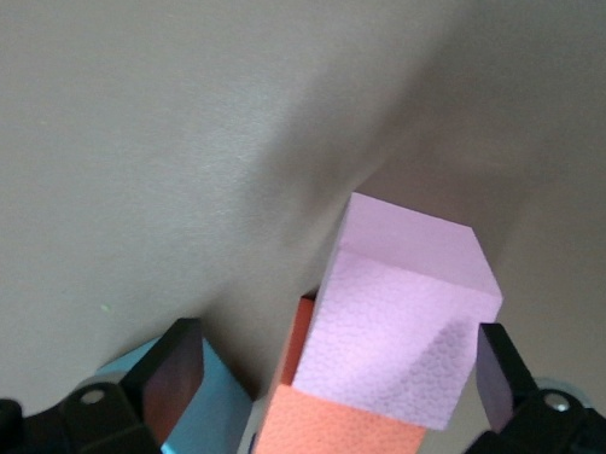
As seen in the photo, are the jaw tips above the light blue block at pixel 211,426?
yes
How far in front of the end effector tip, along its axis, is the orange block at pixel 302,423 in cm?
around 0.7 centimeters
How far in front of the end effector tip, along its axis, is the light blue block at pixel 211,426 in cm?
around 4.3 centimeters
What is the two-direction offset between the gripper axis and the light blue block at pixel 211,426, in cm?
left by 6.2 centimeters / down by 6.0 centimeters
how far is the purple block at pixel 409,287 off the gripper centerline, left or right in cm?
right by 2.4 centimeters
